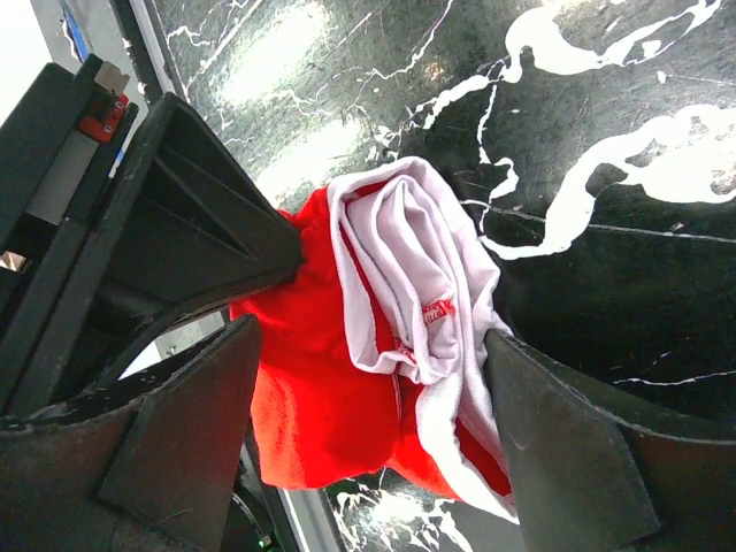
In this image, which is closer: the surface at <44, 234> or the surface at <382, 522>?
(A) the surface at <44, 234>
(B) the surface at <382, 522>
=> (A) the surface at <44, 234>
I want the one farther from the camera, the surface at <330, 293> or the surface at <89, 250>.
(A) the surface at <330, 293>
(B) the surface at <89, 250>
=> (A) the surface at <330, 293>
Based on this photo, what's the distance between the surface at <382, 522> and the surface at <89, 250>?
(A) 112 mm
(B) 331 mm
(C) 65 mm
(D) 192 mm
=> (D) 192 mm
Check whether the distance from the camera to the surface at <5, 351> is below 150 mm.
(A) Yes
(B) No
=> (A) Yes
Find out if the surface at <296, 39> is farther than 400 mm from the camera
(A) No
(B) Yes
=> (A) No
How far apart, point to point, are the surface at <44, 234> and the surface at <177, 409>?
(A) 155 mm
(B) 91 mm
(C) 265 mm
(D) 53 mm
=> (D) 53 mm
What is the depth value of the surface at <177, 409>?
(A) 199 mm
(B) 91 mm
(C) 134 mm
(D) 294 mm
=> (B) 91 mm
What's the distance between the surface at <5, 351> and the surface at <296, 39>?
(A) 51 mm
(B) 29 mm
(C) 87 mm
(D) 151 mm
=> (D) 151 mm
